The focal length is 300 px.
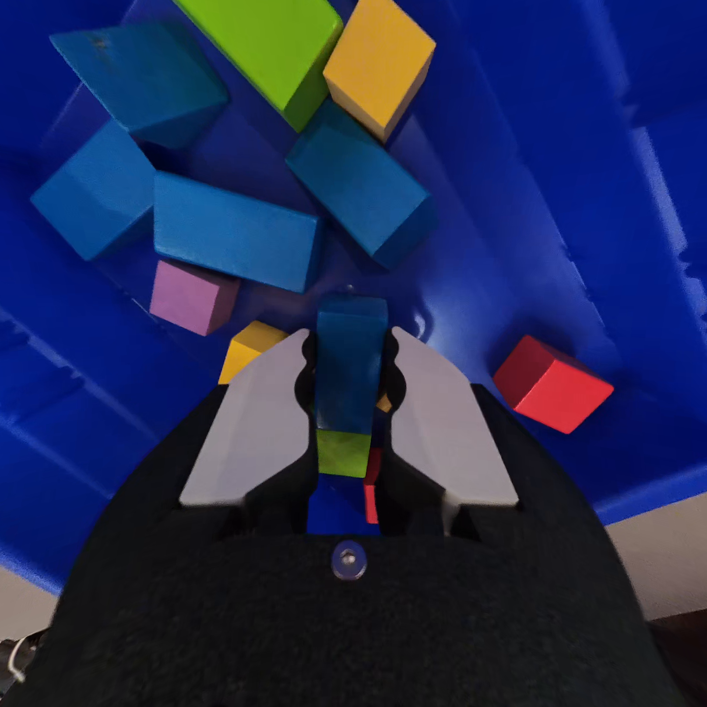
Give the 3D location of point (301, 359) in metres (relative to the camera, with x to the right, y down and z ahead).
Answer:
(-0.018, 0.002, 0.104)

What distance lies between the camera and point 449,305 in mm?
147

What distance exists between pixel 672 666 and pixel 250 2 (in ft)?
2.129

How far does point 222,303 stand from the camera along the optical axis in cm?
13.7

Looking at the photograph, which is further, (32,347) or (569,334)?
(569,334)

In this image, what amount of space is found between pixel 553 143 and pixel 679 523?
0.843 feet

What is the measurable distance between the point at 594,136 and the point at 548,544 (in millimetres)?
109

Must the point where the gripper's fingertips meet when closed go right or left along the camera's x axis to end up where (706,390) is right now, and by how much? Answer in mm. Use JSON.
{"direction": "right", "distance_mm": 135}

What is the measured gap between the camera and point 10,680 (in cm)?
43.3

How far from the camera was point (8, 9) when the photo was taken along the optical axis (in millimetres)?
91

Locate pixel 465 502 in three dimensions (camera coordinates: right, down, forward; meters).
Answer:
(0.023, 0.031, 0.061)

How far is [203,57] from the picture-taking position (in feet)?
0.373

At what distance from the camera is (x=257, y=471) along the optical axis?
0.219ft

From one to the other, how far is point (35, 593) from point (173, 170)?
48.0 cm

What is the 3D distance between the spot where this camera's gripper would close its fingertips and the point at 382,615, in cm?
11.1

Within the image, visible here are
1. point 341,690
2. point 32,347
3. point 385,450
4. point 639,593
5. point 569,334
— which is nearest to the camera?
point 341,690

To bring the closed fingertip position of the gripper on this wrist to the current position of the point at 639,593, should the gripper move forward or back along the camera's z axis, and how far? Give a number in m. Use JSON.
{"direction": "forward", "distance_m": 0.088}

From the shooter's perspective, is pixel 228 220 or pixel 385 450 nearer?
pixel 385 450

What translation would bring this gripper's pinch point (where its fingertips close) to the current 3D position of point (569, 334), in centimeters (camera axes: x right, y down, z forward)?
(11.0, 0.0, 0.6)

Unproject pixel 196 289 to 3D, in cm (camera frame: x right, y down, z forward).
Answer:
(-6.7, -2.7, 12.6)

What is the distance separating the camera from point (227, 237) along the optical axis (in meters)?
0.112

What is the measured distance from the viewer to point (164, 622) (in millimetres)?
42

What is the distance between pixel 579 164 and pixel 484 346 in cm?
8.2

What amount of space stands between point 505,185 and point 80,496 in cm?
19.8

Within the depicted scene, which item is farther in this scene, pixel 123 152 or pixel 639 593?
pixel 639 593

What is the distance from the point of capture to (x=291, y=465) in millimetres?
68

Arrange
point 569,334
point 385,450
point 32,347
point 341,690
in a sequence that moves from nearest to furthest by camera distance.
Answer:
point 341,690 < point 385,450 < point 32,347 < point 569,334
